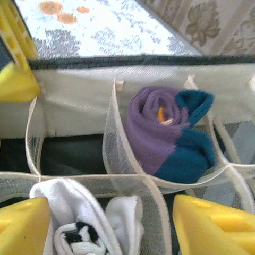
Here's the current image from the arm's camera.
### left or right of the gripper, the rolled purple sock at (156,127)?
right

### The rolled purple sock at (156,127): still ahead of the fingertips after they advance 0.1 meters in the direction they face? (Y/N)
N

